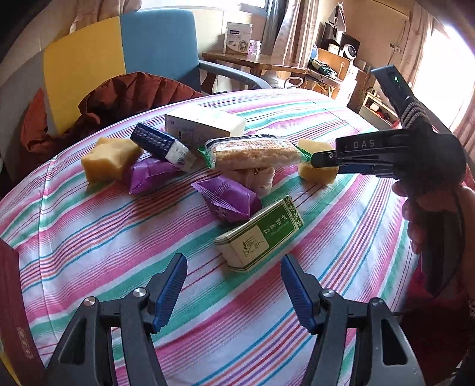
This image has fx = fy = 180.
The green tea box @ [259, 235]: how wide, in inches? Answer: About 1.1 inches, judging by the image.
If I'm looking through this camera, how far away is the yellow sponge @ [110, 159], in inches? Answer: It's roughly 6.5 inches from the lens.
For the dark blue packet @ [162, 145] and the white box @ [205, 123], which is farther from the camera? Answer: It would be the white box.
